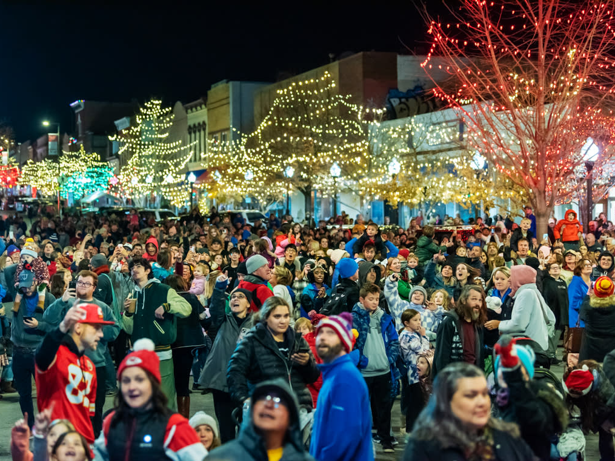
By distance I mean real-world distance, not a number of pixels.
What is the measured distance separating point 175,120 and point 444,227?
4701cm

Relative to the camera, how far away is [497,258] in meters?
15.1

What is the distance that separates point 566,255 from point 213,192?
35545mm

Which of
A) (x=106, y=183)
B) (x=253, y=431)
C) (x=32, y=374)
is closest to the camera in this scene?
(x=253, y=431)

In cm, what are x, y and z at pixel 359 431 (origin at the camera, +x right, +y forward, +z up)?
(29, 481, -112)

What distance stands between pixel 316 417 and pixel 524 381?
1.23 m

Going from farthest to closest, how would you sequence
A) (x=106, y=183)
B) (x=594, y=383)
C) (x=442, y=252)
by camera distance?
(x=106, y=183), (x=442, y=252), (x=594, y=383)

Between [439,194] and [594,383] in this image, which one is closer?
[594,383]

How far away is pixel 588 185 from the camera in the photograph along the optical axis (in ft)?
66.9

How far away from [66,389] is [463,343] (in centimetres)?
364

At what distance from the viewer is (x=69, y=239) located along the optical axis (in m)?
24.2

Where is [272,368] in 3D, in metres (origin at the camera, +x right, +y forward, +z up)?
(-0.25, 6.23, -1.00)

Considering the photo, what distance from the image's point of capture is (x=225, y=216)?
95.7 ft

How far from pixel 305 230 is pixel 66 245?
265 inches

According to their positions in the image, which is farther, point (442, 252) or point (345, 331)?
point (442, 252)

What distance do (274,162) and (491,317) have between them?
109 feet

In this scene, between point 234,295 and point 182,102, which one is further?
point 182,102

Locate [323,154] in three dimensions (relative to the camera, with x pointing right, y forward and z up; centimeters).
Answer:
(74, 3905, 345)

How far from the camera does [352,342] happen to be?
526 cm

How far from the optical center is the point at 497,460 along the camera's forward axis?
3912mm

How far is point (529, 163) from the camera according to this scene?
2331cm

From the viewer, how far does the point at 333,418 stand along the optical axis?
4847 millimetres

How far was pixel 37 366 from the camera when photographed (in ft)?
18.2
